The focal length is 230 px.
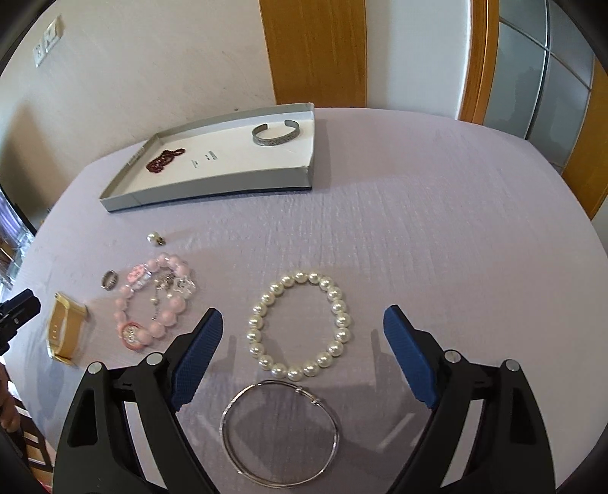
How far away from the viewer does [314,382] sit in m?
0.122

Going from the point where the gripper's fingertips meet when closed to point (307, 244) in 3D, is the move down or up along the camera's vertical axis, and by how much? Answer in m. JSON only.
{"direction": "up", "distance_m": 0.039}

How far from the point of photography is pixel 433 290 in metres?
0.147

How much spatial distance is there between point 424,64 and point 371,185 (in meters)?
0.303

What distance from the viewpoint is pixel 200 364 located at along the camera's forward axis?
82mm

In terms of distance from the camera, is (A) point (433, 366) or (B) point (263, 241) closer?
(A) point (433, 366)

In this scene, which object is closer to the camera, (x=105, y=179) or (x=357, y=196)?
(x=357, y=196)

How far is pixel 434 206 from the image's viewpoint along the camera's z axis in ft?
0.639

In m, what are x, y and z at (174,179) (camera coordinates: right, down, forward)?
(-0.170, -0.090, 0.269)

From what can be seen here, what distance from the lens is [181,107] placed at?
1.235ft

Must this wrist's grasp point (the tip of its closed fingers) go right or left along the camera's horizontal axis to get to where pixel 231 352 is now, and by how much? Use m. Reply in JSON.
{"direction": "left", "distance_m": 0.047}

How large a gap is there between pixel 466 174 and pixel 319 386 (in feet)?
0.899

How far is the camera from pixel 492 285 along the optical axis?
0.458 ft

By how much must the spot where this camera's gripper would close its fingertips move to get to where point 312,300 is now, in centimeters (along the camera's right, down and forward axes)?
(0.6, -0.1, 2.6)

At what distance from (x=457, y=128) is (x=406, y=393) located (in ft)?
1.334

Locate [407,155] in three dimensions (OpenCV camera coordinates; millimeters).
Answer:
(127, -112, 249)

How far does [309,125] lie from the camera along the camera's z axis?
1.021 ft

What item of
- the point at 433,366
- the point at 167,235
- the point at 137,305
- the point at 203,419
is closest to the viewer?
the point at 433,366

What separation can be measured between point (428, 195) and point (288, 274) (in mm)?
157

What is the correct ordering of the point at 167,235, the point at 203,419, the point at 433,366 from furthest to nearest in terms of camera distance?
1. the point at 167,235
2. the point at 203,419
3. the point at 433,366

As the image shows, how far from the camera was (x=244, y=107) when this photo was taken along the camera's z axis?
0.385 meters

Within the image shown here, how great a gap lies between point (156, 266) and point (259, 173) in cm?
12.6

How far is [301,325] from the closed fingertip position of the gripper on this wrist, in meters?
0.021

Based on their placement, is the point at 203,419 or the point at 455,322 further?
the point at 455,322

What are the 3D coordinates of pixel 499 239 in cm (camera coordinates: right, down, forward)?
(18.6, -0.7, 16.3)

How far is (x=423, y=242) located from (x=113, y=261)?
0.308 m

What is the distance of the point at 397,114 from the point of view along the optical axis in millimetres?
330
